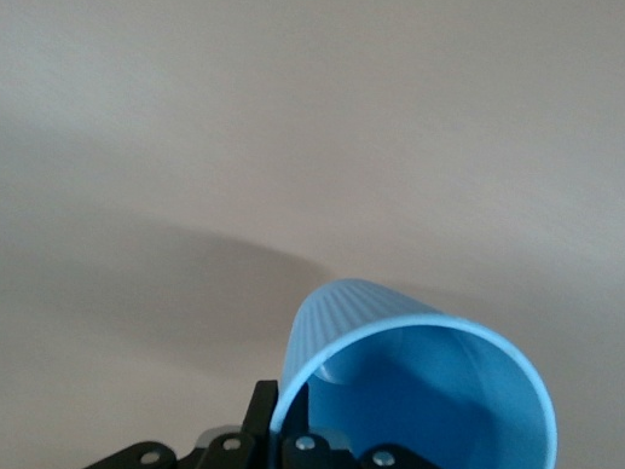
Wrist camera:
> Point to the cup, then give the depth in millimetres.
[427, 403], 192 millimetres
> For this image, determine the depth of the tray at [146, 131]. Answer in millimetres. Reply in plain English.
This photo doesn't show any tray.
